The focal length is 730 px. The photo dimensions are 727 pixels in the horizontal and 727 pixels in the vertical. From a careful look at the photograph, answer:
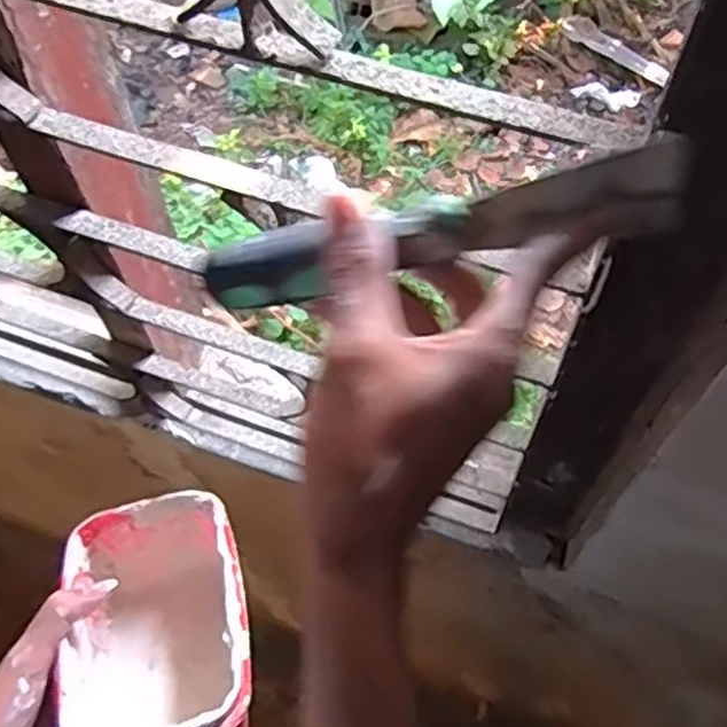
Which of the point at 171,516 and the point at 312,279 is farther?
the point at 171,516

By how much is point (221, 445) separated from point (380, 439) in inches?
22.60

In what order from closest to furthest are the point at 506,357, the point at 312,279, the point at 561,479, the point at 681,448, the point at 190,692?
the point at 506,357 → the point at 312,279 → the point at 681,448 → the point at 190,692 → the point at 561,479

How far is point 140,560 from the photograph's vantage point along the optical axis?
552mm

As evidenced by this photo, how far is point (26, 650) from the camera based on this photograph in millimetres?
443

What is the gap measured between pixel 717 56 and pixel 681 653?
75.1cm

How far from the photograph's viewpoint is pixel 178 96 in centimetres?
262.6

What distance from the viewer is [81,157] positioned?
512 mm

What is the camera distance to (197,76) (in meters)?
2.643

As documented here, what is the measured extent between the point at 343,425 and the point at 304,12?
18.1 centimetres

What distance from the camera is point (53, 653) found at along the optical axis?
0.446m

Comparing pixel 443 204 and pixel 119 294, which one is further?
pixel 119 294

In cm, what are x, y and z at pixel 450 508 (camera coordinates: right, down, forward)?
(8.7, 13.9, 71.9)

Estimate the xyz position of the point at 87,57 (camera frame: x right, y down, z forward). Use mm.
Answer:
(-181, -204, 494)

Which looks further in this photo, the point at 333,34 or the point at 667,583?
the point at 667,583

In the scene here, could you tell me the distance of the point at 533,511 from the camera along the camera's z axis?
689 mm

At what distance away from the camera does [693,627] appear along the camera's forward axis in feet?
2.371

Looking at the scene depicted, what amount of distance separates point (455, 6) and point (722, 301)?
231.9 cm

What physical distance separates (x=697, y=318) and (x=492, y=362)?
0.175 meters

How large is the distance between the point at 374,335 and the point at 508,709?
1.318 meters

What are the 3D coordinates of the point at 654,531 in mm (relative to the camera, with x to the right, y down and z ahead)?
(219, 126, 540)

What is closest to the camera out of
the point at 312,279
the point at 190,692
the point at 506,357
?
the point at 506,357

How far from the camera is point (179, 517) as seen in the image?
1.759ft
